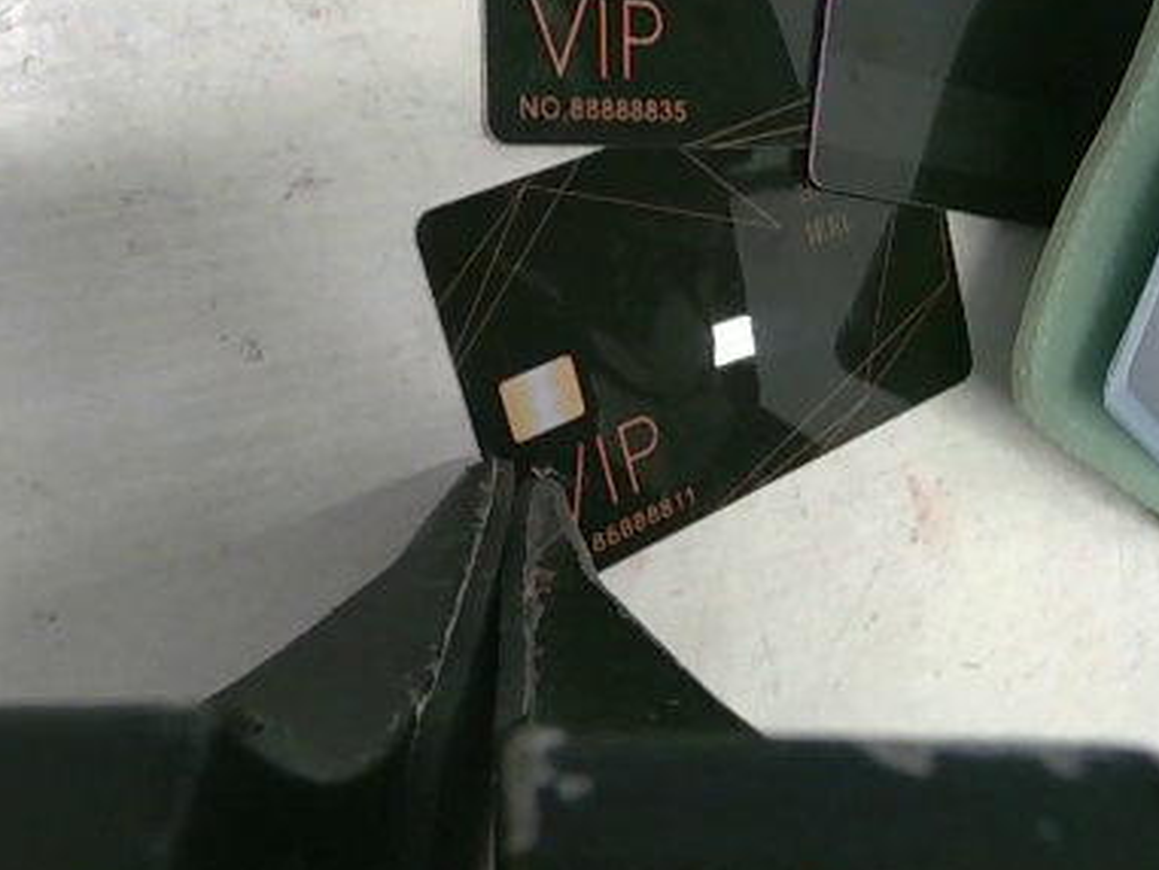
How wide is the black VIP card at (673,327), so I know how far to open the claw? No need to be exact. Reply in plain English.
Looks like 50 mm.
How far is the card holder at (1108,235) located from the black VIP card at (673,327)? No need to be exact. Reply in plain English.
Approximately 68 mm.
